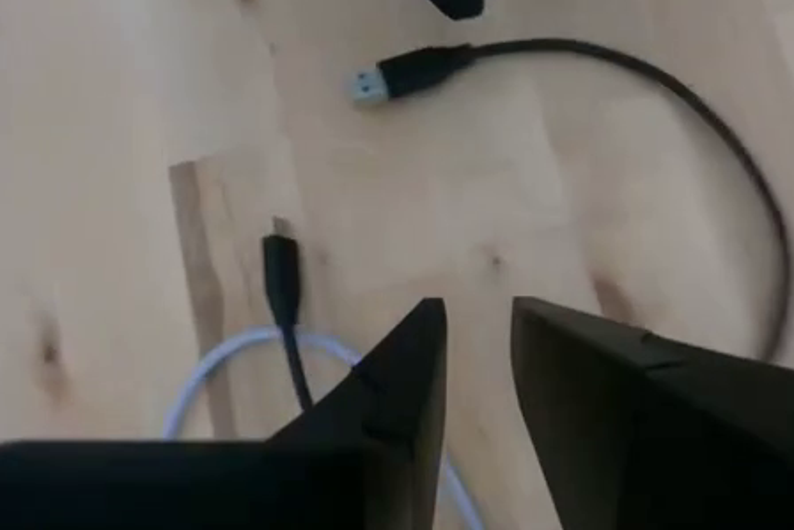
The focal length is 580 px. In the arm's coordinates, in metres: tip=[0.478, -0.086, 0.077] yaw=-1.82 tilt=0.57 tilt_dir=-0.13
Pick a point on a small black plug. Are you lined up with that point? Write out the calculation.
Small black plug: at (282, 268)
Going straight down, the gripper lands at: (470, 329)
Offset right in the picture ≈ -0.061 m
Offset up in the picture ≈ 0.020 m
Picture right, in the arm's axes = (cos(yaw), sin(yaw)) = (cos(-1.82), sin(-1.82)) = (-0.247, -0.969)
Picture up, in the arm's axes = (-sin(yaw), cos(yaw)) = (0.969, -0.247)
Move = offset right * picture right + offset up * picture up = -0.061 * (-0.247, -0.969) + 0.020 * (0.969, -0.247) = (0.034, 0.054) m
Goal = tip + move = (0.478, -0.086) + (0.034, 0.054) = (0.512, -0.032) m
Distance to move = sqrt(0.034^2 + 0.054^2) = 0.064 m
Lined up (within 0.02 m)? 0.064 >= 0.02, so no
